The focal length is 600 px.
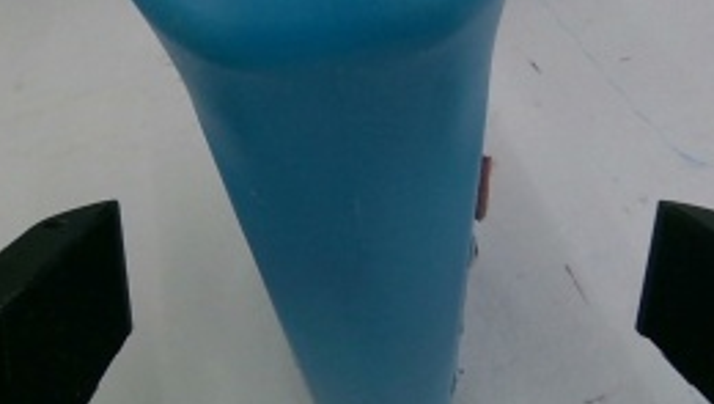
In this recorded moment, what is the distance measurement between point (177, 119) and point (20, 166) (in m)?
0.073

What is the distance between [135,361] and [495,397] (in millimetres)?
120

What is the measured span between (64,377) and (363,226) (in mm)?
45

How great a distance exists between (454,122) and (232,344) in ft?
0.504

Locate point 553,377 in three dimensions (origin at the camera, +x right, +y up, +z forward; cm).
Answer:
(6.1, -5.5, 19.0)

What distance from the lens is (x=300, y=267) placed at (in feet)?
0.306

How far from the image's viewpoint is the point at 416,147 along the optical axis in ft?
0.240

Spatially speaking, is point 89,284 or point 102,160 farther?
point 102,160

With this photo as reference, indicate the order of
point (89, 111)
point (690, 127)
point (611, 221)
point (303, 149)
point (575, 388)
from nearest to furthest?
point (303, 149) → point (575, 388) → point (611, 221) → point (690, 127) → point (89, 111)

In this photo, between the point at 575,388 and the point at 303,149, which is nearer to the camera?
the point at 303,149

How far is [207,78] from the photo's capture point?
0.063m

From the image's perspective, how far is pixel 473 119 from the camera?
7.8cm

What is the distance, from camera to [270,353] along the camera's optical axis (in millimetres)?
202

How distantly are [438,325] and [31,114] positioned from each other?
9.67 inches

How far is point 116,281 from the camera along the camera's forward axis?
94mm

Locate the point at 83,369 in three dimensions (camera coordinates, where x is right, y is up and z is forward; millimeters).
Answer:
(-39, -24, 83)

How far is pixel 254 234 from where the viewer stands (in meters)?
0.092

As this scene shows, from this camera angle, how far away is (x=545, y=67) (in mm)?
269

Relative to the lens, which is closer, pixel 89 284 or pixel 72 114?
pixel 89 284

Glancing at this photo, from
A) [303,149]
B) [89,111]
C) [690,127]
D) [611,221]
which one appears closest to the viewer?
[303,149]

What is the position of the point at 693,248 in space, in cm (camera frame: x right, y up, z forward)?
(5.0, -0.7, 9.2)

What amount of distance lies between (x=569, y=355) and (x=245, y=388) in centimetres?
10.5

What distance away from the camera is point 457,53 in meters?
0.064
